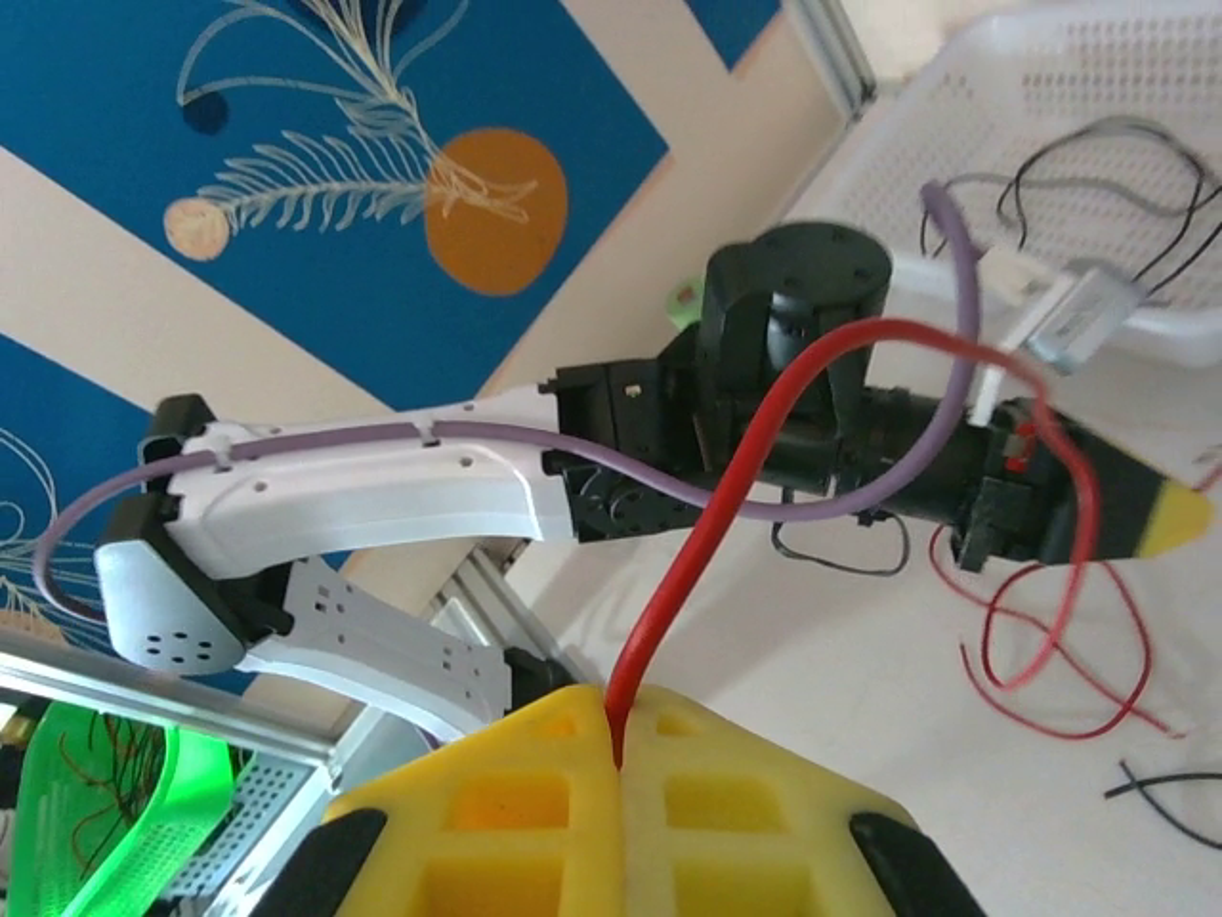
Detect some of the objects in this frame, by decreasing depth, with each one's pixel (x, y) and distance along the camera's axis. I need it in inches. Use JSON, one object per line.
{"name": "green plastic basket", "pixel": [63, 866], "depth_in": 32.3}
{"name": "white plastic basket", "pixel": [1005, 86], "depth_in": 26.6}

